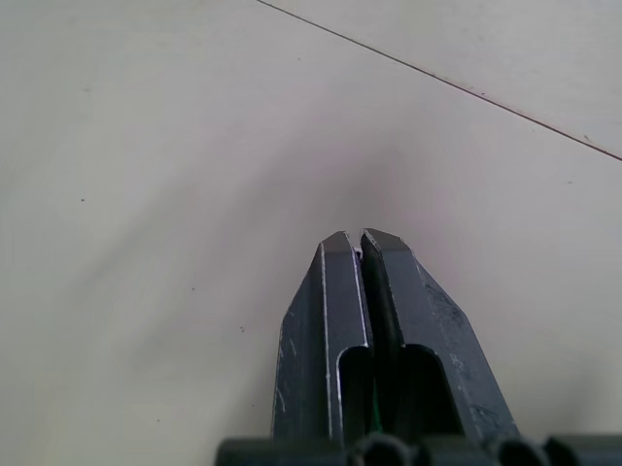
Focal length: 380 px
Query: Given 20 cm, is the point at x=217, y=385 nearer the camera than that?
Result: yes
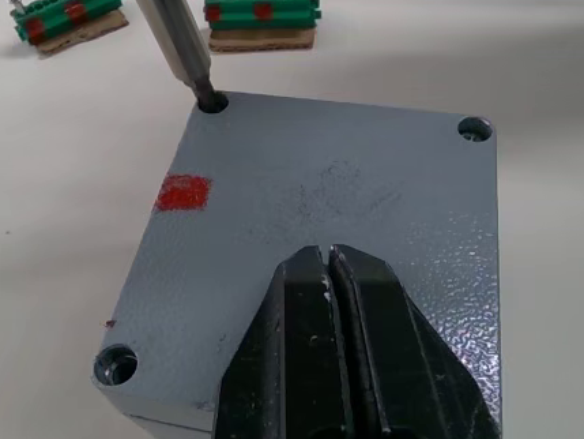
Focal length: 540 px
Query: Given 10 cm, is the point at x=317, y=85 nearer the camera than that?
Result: no
